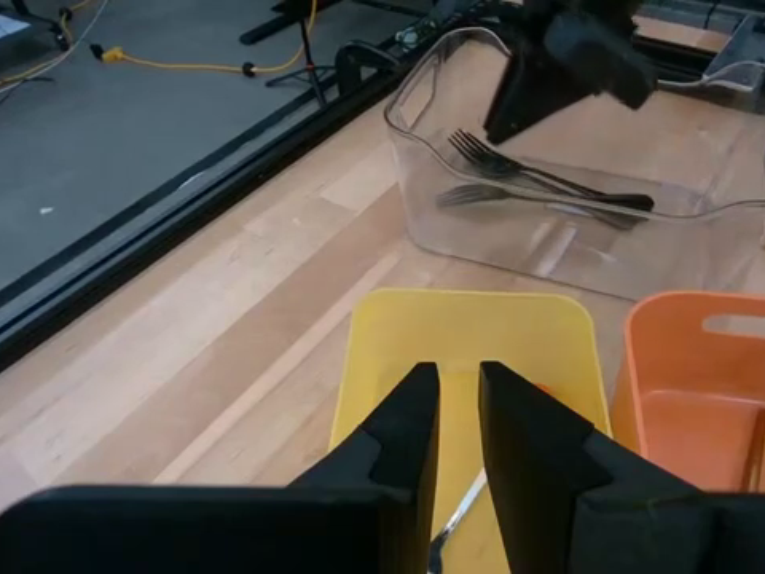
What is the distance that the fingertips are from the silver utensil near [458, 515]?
7.3 inches
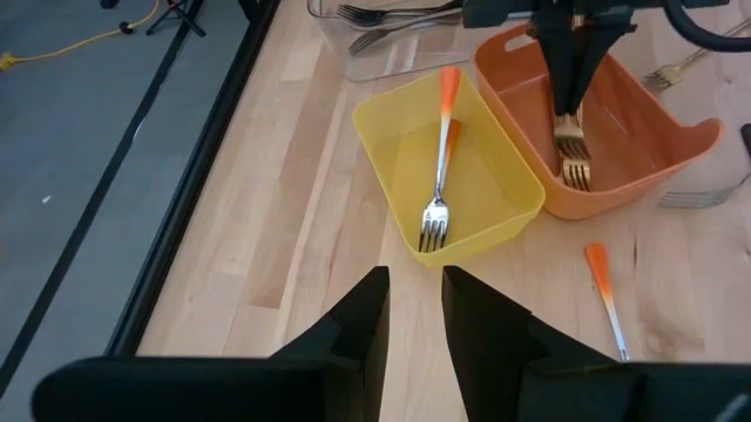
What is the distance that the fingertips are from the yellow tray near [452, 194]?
12.1 inches
